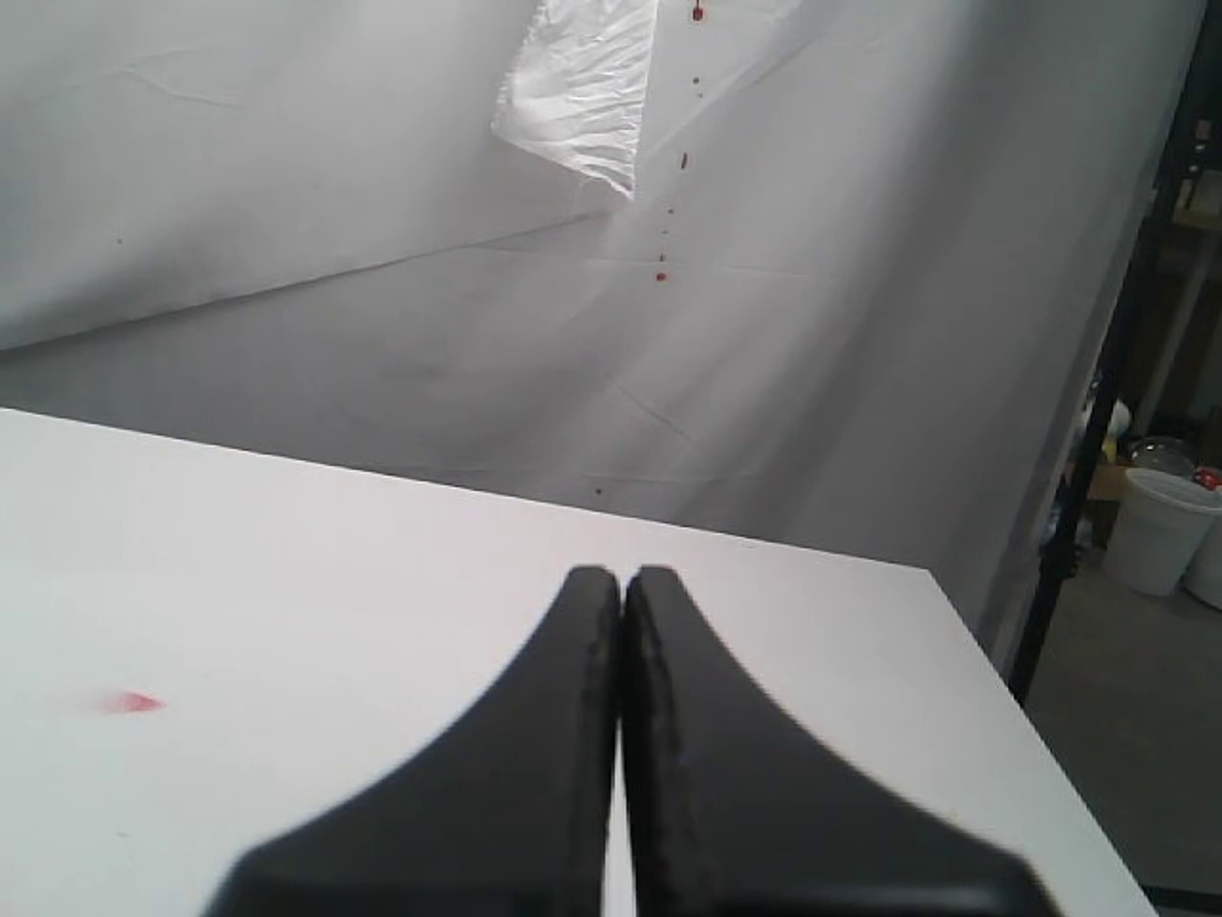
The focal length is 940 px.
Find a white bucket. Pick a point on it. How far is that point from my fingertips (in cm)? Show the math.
Where the fingertips would meet: at (623, 685), depth ≈ 12.0 cm
White bucket: at (1163, 526), depth ≈ 184.6 cm
Forward = object depth - fingertip depth = 184.6 - 12.0 = 172.6 cm
Right of the fingertips ≈ 107.2 cm
Down from the fingertips ≈ 17.1 cm
Total distance = √(forward² + right² + down²) = √(172.6² + 107.2² + 17.1²) = 203.9 cm
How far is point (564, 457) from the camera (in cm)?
99.9
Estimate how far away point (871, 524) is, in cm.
104.3
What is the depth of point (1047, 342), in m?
0.987
